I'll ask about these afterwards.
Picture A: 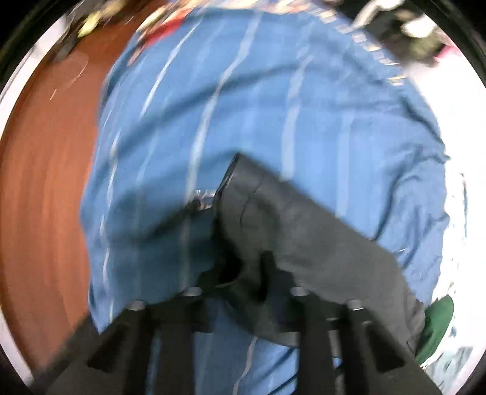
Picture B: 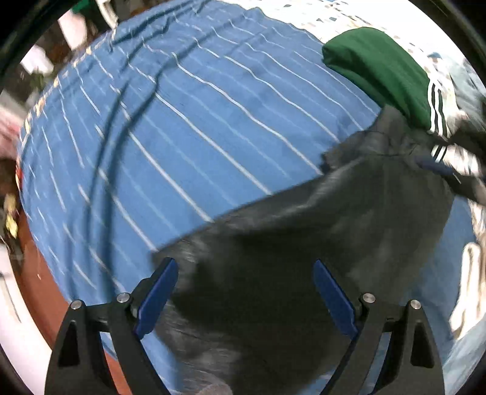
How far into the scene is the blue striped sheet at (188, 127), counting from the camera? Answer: 20.9 centimetres.
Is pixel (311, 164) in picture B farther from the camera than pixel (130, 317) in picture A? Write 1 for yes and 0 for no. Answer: 1
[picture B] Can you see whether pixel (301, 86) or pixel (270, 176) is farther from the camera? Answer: Pixel (301, 86).
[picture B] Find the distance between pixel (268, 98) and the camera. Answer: 22.8 centimetres.
